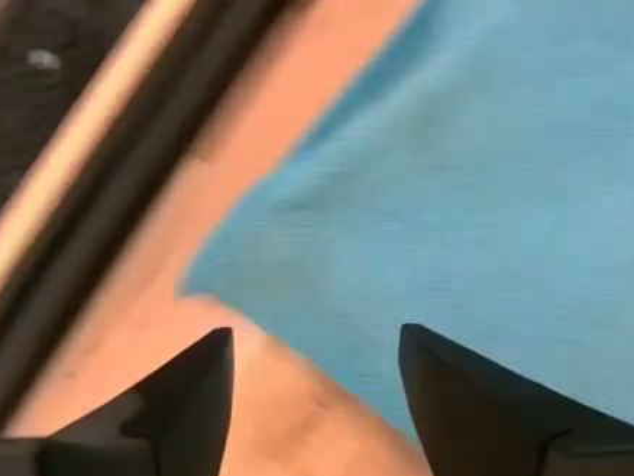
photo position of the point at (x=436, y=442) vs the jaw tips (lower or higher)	lower
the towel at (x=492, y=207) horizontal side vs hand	right
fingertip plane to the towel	4.2 cm
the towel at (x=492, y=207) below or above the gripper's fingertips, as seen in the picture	above
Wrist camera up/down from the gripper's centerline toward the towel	up
